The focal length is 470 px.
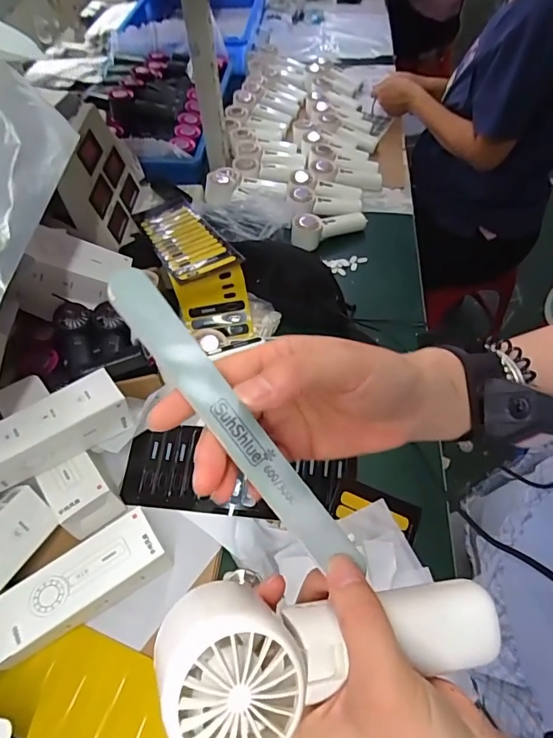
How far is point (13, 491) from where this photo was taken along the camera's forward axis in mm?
544

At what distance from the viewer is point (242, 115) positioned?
112.9 cm

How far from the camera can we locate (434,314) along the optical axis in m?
1.289

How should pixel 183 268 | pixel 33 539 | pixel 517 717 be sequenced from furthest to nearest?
pixel 183 268, pixel 33 539, pixel 517 717

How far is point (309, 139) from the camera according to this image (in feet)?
3.450

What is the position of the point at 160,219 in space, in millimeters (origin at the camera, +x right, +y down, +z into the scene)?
(-213, -276, 856)

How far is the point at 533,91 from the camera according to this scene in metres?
0.951

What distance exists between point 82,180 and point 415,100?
2.609ft

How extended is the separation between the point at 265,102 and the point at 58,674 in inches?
48.19

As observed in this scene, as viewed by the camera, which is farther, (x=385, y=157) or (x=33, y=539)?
(x=385, y=157)

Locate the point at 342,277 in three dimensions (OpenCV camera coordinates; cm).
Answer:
(12.3, -17.0, 86.5)

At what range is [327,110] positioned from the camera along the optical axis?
1.131 metres

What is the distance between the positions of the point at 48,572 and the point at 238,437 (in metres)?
0.411

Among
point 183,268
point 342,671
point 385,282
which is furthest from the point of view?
point 385,282

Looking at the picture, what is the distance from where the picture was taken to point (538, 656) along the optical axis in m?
0.371

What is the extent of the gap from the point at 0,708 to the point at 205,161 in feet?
3.148

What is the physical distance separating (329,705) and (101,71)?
5.115 feet

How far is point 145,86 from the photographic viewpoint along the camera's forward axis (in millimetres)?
1096

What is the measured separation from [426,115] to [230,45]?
0.598 m

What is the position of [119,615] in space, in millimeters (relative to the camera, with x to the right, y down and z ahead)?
(-175, 275, 519)

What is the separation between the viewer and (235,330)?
0.764 meters

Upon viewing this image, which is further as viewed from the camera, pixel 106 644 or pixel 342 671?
pixel 106 644

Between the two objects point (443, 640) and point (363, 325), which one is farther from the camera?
point (363, 325)
